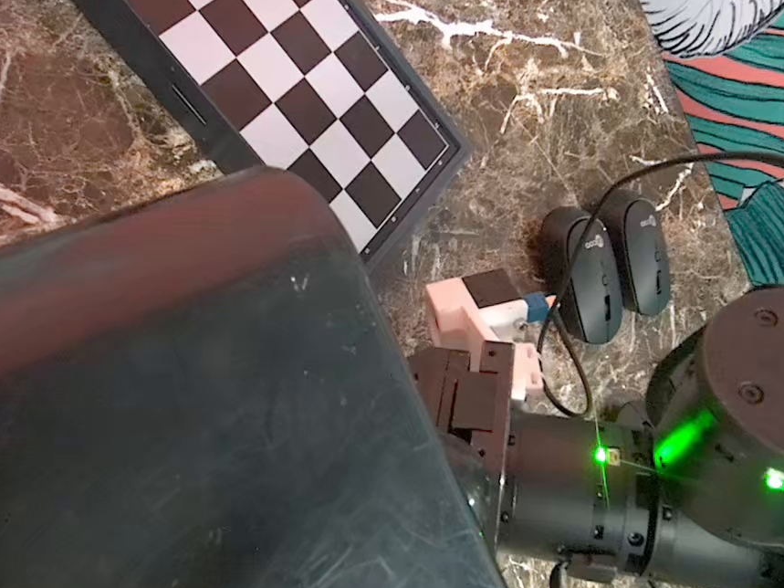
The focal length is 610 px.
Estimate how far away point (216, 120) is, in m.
0.30
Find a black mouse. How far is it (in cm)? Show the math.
Location: (592, 313)
Endpoints: (563, 207), (601, 343)
Size in the image = √((601 − 563)² + (343 − 207)²) = 141 px
Actual size ≈ 9.5 cm
Distance = focal length × actual size / size in the image = 610 × 9.5 / 141 = 41.1 cm
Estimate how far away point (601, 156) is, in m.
0.51
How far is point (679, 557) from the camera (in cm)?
21.2
